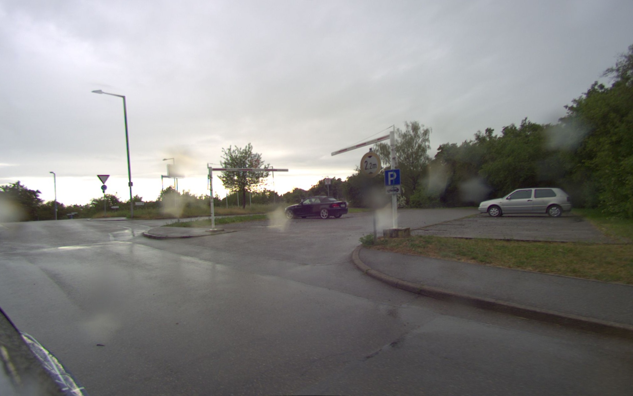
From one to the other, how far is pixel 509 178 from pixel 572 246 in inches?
843

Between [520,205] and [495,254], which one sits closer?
[495,254]

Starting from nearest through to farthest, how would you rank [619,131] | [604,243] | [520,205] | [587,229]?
[604,243] < [587,229] < [619,131] < [520,205]

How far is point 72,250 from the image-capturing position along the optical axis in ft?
32.0

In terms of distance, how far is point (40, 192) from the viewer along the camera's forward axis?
6054cm

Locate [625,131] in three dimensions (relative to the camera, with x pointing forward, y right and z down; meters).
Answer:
(11.92, 11.36, -2.29)

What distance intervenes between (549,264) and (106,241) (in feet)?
43.4

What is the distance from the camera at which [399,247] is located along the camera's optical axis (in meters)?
7.43

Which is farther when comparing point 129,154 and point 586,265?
point 129,154

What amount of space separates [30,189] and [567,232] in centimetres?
7576

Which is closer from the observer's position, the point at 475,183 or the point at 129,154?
the point at 129,154

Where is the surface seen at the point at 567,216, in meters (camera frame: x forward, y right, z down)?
(14.40, 11.20, 0.86)

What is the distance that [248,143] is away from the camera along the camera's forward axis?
113 ft

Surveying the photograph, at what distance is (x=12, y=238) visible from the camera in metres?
13.4

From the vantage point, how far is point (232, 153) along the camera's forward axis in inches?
1421

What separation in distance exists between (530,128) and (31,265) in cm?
3311

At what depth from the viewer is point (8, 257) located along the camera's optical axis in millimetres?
8652

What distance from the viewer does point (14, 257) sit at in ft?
28.1

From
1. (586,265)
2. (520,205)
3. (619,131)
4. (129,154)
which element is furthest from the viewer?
(129,154)

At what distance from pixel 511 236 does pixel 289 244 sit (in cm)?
562

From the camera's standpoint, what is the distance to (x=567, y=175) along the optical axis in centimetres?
2305

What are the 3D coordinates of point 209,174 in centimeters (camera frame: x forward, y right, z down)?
(1236, -383, -81)

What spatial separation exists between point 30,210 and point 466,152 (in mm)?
70659
